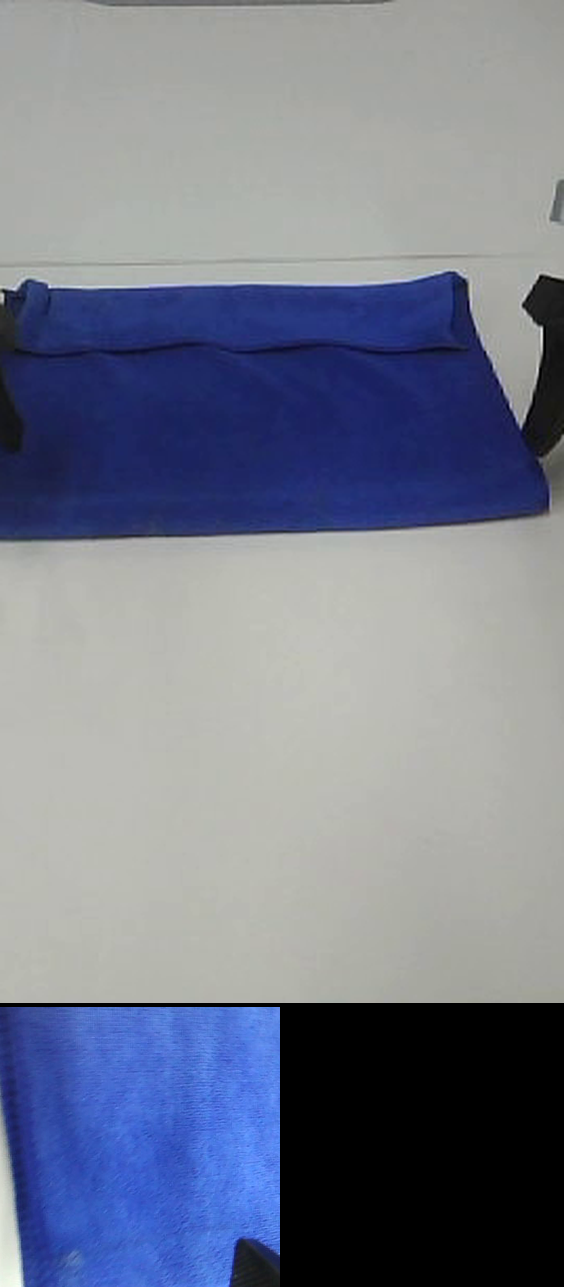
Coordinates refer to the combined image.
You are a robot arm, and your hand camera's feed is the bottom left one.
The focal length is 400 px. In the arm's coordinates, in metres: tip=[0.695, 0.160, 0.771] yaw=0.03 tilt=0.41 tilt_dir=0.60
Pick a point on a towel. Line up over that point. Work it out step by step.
Towel: at (180, 1148)
Going straight down, the gripper lands at: (78, 1231)
Error right in the image ≈ 0.044 m
Error up in the image ≈ 0.032 m
Image right, in the arm's axes = (cos(yaw), sin(yaw)) = (cos(0.03), sin(0.03)) = (1.000, 0.030)
Image up, in the arm's axes = (-sin(yaw), cos(yaw)) = (-0.030, 1.000)
Move = error right · image right + error up · image up = 0.044 · (1.000, 0.030) + 0.032 · (-0.030, 1.000) = (0.043, 0.033) m
Target = tip + move = (0.695, 0.160) + (0.043, 0.033) = (0.738, 0.193) m
Distance to move = √(0.043² + 0.033²) = 0.054 m
Lined up to begin with (within 0.02 m)? 0.054 ≥ 0.02, so no
